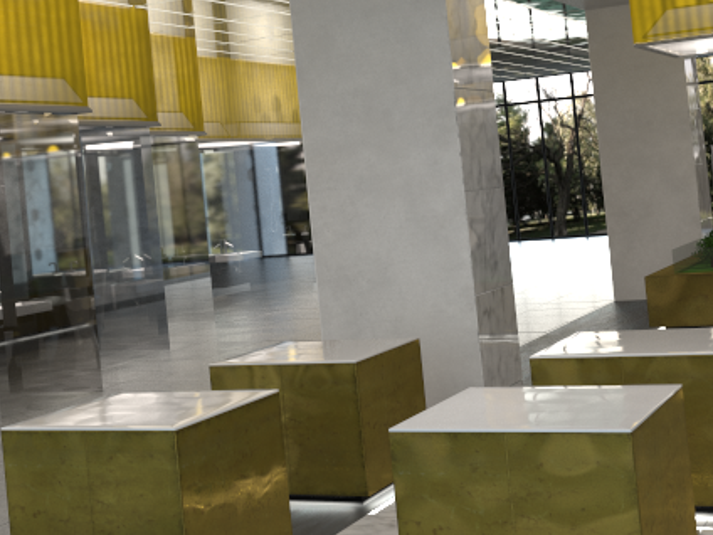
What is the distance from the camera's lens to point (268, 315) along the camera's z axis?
30.2 meters

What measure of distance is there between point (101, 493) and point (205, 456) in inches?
27.0

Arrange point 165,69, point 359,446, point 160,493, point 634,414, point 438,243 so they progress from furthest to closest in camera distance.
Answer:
point 165,69 > point 438,243 > point 359,446 > point 160,493 > point 634,414

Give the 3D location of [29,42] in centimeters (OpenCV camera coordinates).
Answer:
(-424, -292, 1819)

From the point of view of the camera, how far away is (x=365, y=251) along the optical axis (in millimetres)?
14585

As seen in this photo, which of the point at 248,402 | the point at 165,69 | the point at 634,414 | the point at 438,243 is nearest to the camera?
the point at 634,414

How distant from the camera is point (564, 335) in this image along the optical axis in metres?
22.6

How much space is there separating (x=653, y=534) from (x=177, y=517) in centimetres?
267

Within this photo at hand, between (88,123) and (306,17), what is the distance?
28.2 ft

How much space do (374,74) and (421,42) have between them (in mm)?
564

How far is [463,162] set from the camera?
14210 mm

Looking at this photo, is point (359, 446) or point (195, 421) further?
point (359, 446)

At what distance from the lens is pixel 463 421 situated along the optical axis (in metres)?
8.23

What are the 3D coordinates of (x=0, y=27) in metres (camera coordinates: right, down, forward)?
(-4.47, -3.03, 17.60)

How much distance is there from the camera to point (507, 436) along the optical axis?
7.90 metres

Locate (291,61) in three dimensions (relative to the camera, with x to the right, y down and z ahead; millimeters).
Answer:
(-1702, -5342, 37300)

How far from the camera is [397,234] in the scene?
47.4 feet

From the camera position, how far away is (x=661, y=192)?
27256 mm

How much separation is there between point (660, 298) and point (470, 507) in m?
14.4

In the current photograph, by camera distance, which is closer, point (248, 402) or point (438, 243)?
point (248, 402)

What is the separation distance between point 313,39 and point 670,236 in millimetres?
14111

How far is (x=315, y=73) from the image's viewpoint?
1461cm
